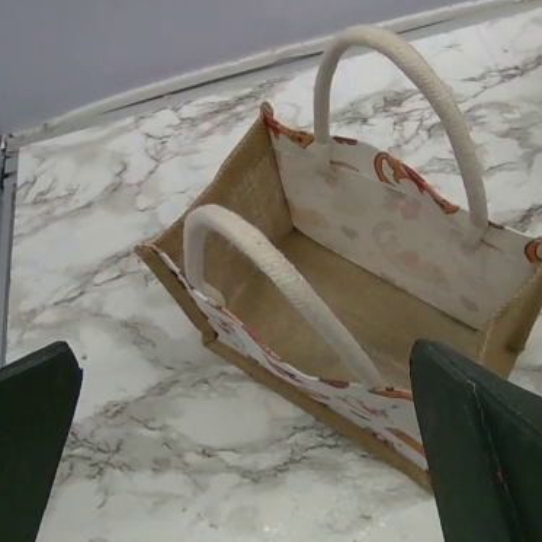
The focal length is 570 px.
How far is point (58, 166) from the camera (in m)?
0.613
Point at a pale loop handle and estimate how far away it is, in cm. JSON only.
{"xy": [209, 217], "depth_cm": 23.0}
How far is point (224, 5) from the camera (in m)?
0.581
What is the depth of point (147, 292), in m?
0.517
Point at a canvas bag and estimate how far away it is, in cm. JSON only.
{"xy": [318, 259], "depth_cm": 49.4}
